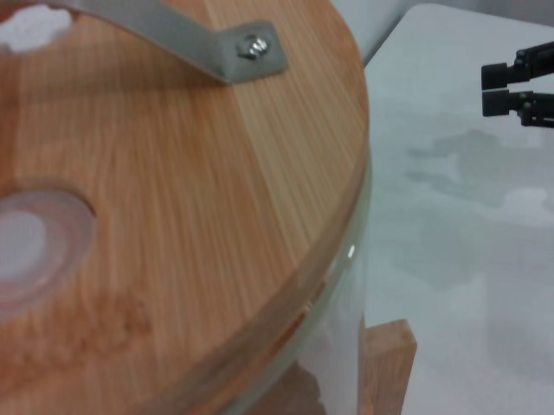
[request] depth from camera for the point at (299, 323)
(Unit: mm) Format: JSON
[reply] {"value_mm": 89}
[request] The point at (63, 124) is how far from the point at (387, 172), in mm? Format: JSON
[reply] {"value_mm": 400}
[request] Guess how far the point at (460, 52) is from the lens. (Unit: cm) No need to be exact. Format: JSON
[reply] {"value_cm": 57}
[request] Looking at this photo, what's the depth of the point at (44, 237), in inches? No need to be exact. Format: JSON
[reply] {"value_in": 4}
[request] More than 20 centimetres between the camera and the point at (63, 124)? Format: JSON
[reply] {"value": false}
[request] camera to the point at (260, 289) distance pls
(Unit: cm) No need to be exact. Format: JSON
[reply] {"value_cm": 8}
